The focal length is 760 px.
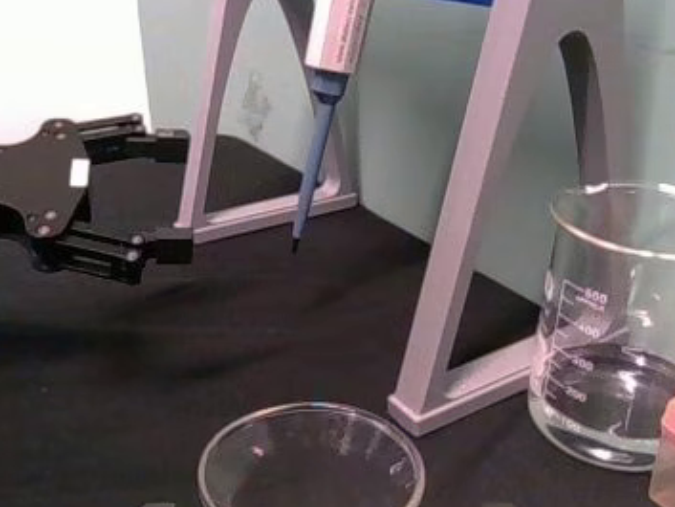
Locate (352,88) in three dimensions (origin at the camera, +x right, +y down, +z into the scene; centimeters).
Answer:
(1.2, -13.9, 64.5)

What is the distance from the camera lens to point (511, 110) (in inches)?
13.39

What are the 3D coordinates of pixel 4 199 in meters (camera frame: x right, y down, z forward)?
(-0.156, -0.025, 0.346)

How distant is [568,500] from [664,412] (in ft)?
0.192

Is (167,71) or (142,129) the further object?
(167,71)

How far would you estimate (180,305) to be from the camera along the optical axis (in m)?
0.501

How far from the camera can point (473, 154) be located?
0.348 metres

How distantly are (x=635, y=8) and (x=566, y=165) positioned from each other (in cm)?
9.8

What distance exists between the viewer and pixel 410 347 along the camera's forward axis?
38.5cm

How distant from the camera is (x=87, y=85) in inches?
40.91

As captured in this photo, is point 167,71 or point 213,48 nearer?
point 213,48

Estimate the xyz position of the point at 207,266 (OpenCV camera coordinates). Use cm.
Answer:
(-9.7, 1.0, 55.6)

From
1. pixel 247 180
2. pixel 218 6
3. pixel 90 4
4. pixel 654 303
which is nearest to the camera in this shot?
pixel 654 303

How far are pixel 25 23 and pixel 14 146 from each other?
69.3cm

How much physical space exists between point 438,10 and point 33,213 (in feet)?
1.065

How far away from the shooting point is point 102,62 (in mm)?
1039

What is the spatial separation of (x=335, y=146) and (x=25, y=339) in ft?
1.022

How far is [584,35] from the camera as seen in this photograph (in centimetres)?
34.9

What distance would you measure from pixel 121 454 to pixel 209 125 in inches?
11.06

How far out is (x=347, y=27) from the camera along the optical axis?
0.403 meters

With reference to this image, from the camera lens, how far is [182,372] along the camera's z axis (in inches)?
16.93

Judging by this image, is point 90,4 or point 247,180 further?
point 90,4

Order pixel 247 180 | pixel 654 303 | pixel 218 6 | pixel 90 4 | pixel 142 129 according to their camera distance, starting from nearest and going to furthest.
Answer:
1. pixel 654 303
2. pixel 142 129
3. pixel 218 6
4. pixel 247 180
5. pixel 90 4
